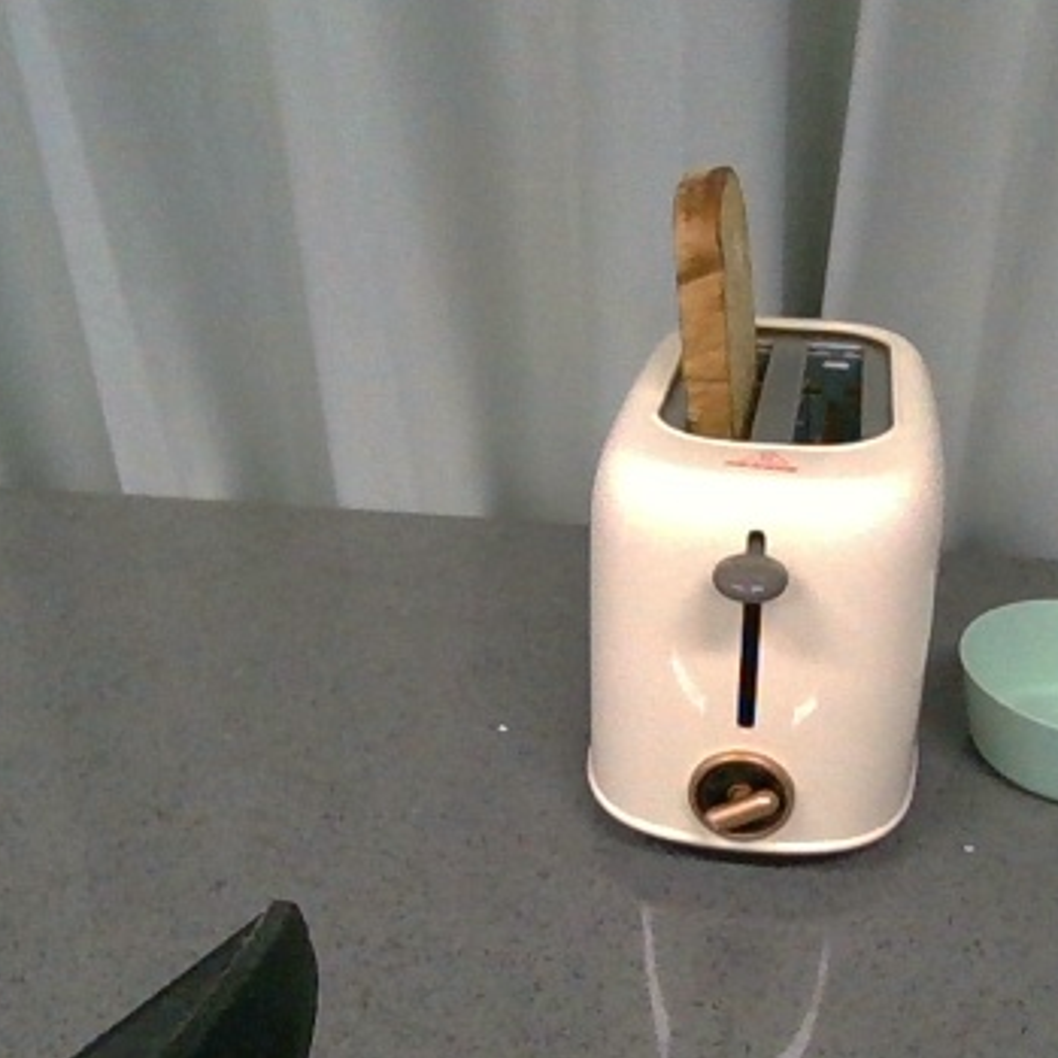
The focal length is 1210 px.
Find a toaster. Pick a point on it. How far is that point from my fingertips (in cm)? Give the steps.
Where the fingertips would meet: pixel (784, 954), depth ≈ 10.2 cm
Toaster: pixel (762, 568), depth ≈ 39.2 cm
Forward = object depth - fingertip depth = 39.2 - 10.2 = 29.0 cm
Right of the fingertips ≈ 1.8 cm
Down from the fingertips ≈ -6.4 cm
Total distance = √(forward² + right² + down²) = √(29.0² + 1.8² + (-6.4)²) = 29.8 cm
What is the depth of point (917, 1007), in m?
0.418
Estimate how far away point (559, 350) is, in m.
0.716
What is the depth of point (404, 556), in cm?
73.4
